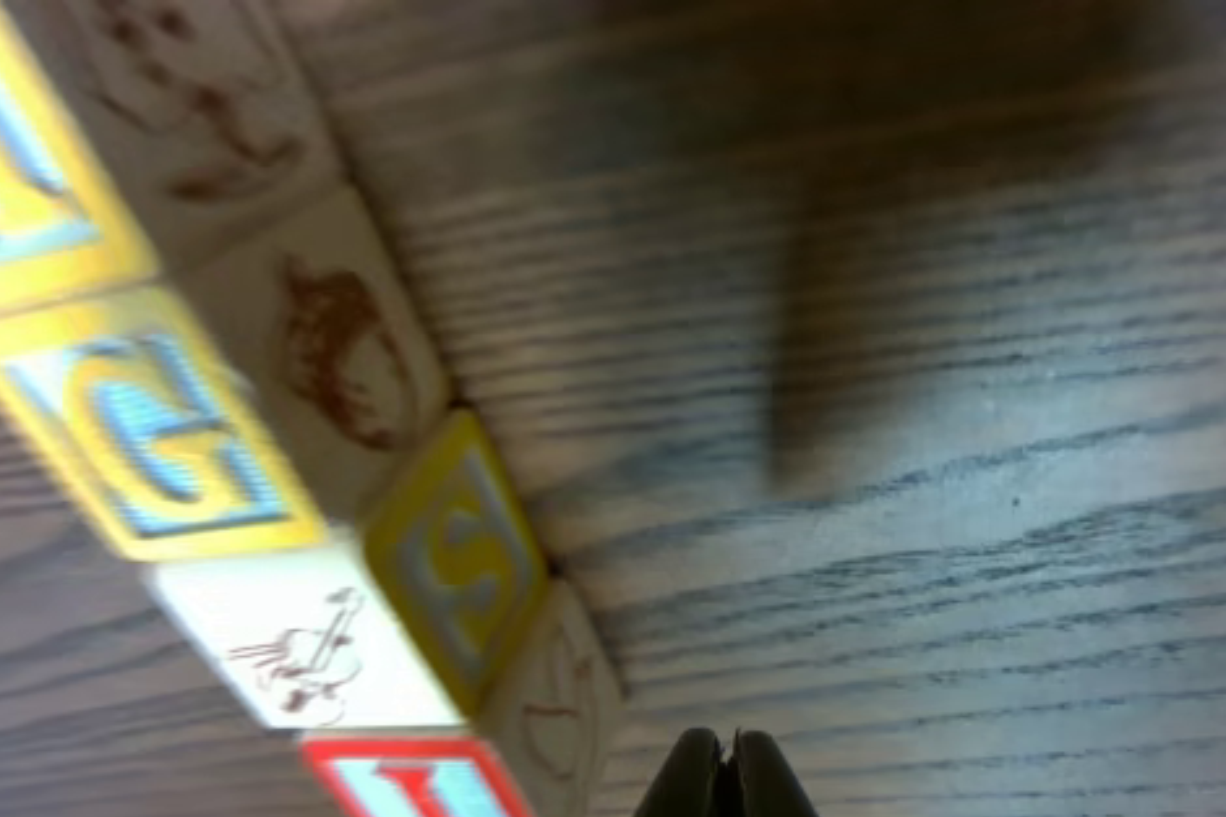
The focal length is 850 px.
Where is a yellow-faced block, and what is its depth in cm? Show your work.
Location: (100, 374)
Edge pixels: (55, 305), (220, 553)
Apparent span = sqrt((220 - 55)^2 + (553 - 305)^2) = 298 px
True span ≈ 2.9 cm
Depth = focal length * true span / apparent span = 850 * 2.9 / 298 = 8.3 cm
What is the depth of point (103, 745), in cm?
18.5
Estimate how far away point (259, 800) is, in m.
0.185
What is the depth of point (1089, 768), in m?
0.129
